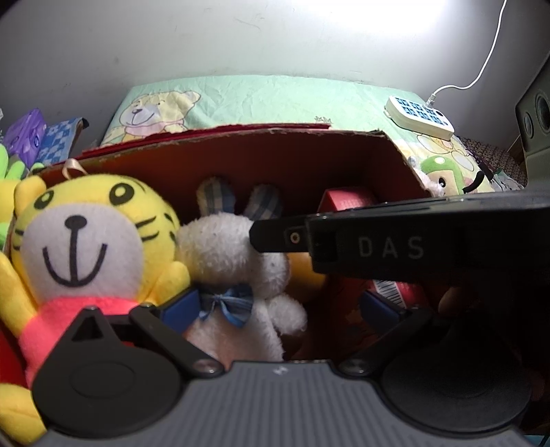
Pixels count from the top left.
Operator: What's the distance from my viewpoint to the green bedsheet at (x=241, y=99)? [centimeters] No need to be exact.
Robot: 43 centimeters
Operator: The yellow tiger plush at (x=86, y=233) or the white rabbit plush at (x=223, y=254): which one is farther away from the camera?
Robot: The white rabbit plush
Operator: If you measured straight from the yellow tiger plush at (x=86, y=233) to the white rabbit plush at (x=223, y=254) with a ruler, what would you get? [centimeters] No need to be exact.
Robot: 8 centimeters
